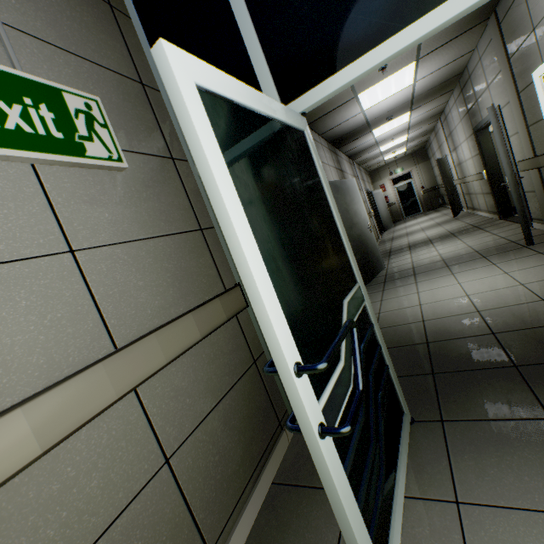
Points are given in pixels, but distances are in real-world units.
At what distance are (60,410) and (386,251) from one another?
27.0ft

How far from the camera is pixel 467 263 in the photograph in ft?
14.0

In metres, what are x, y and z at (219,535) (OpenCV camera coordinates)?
(-0.25, 1.26, 1.30)

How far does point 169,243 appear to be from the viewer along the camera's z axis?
5.06 ft

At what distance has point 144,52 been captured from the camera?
1819mm

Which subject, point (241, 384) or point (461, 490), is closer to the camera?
point (461, 490)

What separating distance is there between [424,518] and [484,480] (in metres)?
0.34

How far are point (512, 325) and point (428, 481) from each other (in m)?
1.68

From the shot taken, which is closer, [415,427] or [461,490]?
[461,490]

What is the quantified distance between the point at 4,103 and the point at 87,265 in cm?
65

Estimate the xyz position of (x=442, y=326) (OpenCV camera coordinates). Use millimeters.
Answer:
(1690, 544, 2697)

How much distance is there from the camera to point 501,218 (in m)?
6.29

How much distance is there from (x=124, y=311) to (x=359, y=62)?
1632 mm

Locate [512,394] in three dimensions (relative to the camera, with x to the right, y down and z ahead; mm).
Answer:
(1448, 740, 1640)

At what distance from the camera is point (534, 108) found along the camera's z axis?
3.65 metres

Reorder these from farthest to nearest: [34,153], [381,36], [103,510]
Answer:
[381,36] → [34,153] → [103,510]

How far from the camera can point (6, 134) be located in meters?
0.98

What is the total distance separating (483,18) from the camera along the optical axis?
3885mm

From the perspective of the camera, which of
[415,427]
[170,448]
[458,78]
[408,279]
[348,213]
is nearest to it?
[170,448]

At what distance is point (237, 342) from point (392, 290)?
3.34 metres

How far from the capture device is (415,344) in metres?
2.57

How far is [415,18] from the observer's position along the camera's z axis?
1.24 meters

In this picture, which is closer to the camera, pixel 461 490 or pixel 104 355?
pixel 104 355
